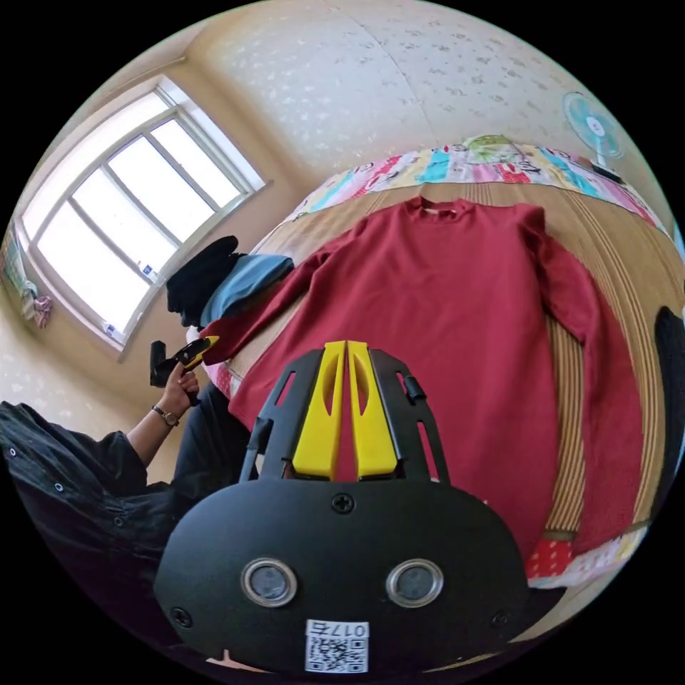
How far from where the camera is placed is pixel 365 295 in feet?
1.076

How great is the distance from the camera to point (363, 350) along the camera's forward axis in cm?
11.4

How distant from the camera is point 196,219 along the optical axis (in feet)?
3.776

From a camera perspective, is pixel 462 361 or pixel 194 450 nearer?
pixel 462 361

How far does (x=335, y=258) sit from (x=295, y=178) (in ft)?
5.487

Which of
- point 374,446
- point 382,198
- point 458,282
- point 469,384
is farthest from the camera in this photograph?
point 382,198

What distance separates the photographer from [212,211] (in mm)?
1211

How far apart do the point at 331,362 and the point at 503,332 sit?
8.06 inches

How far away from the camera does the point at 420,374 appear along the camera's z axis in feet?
0.722

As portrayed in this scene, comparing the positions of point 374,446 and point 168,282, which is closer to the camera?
point 374,446

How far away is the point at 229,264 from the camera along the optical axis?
25.78 inches

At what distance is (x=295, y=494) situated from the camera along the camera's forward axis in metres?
0.046

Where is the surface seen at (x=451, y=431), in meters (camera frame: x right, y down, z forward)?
(0.107, 0.080, 0.171)

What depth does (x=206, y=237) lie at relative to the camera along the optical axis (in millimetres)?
1190

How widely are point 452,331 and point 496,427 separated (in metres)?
0.124

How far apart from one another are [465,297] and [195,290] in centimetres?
81.0

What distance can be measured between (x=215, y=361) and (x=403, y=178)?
3.034 feet

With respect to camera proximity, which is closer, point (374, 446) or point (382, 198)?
point (374, 446)

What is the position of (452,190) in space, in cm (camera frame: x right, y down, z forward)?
(31.5, -45.3, 41.9)

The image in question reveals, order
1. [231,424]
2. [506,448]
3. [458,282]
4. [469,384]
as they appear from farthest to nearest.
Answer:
[231,424] > [458,282] > [469,384] > [506,448]

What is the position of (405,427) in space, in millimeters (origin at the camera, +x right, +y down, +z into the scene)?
(24, 30, 71)

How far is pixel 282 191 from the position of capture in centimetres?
136.4

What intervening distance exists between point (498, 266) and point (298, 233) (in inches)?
29.52
